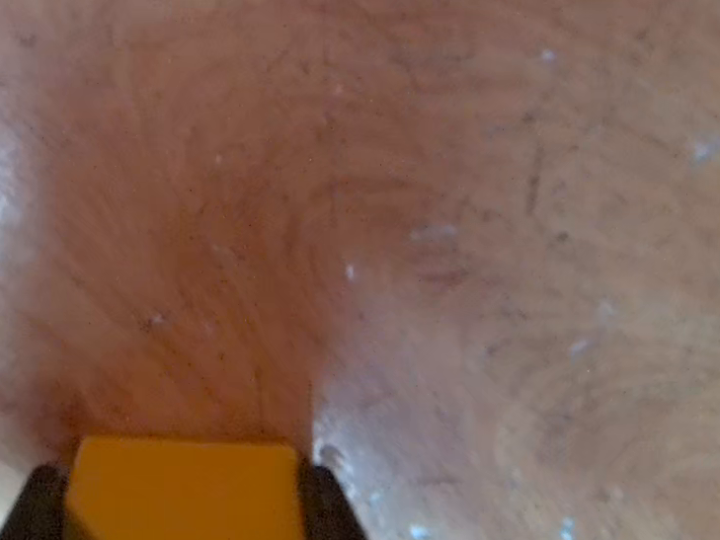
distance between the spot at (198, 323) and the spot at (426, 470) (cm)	4.2
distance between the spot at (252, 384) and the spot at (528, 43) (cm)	5.8
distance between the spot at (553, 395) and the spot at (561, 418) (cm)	0.4
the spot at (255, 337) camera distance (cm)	9.8
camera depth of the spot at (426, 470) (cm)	11.5
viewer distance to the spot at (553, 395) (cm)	11.4
